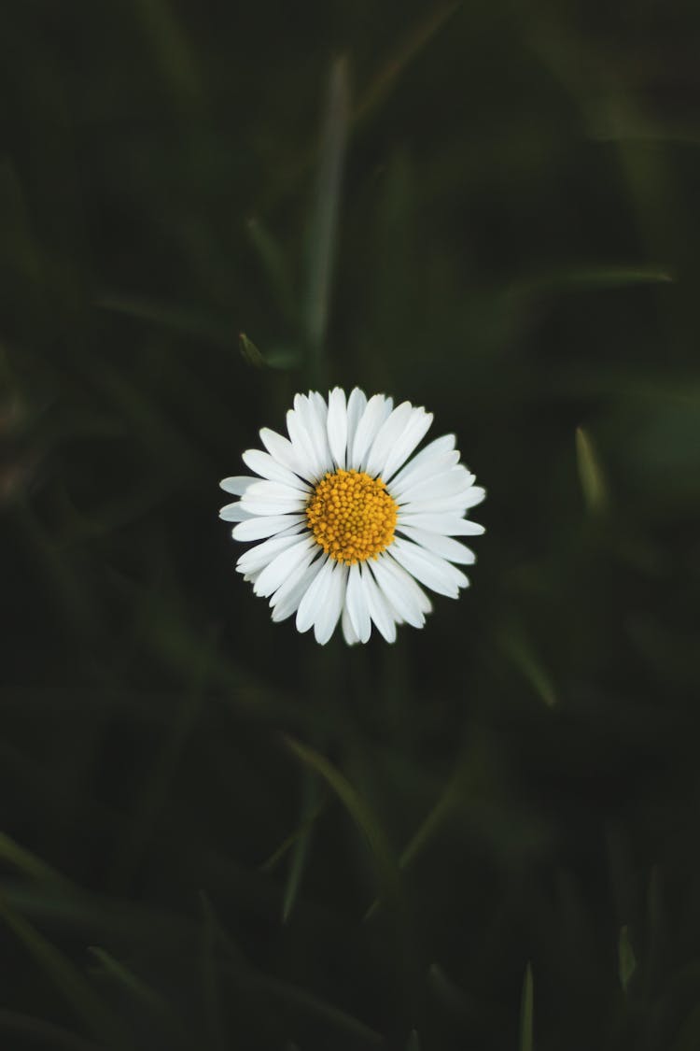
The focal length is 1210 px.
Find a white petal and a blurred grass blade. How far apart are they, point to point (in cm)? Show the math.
White petal: pixel (441, 524), depth: about 10.1 cm
Blurred grass blade: pixel (326, 213), depth: about 11.0 cm
Difference in the image plane: about 3.0 cm
Depth difference = 11.0 - 10.1 = 0.9 cm
Total distance = sqrt(difference in the image plane^2 + depth difference^2) = sqrt(3.0^2 + 0.9^2) = 3.1 cm
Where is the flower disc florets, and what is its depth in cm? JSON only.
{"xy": [352, 516], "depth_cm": 10.2}
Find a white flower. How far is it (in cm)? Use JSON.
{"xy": [353, 515], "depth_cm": 10.2}
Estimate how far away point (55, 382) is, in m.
0.135
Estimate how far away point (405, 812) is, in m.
0.121
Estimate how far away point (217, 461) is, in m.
0.132
